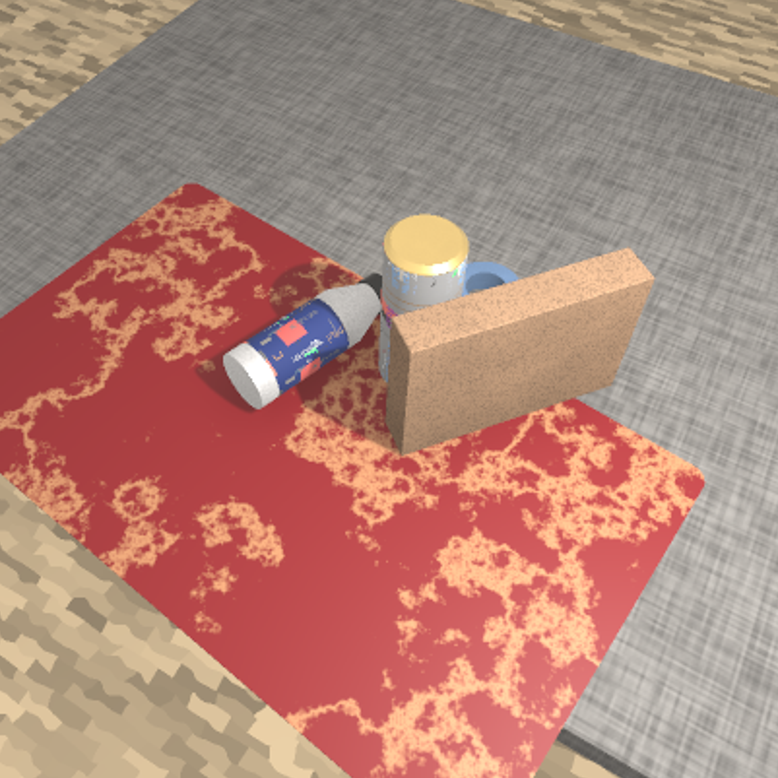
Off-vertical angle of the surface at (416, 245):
90 degrees
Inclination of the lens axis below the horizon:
54 degrees
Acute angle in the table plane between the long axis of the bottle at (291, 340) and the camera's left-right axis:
43 degrees
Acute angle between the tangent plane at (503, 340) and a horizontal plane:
90 degrees
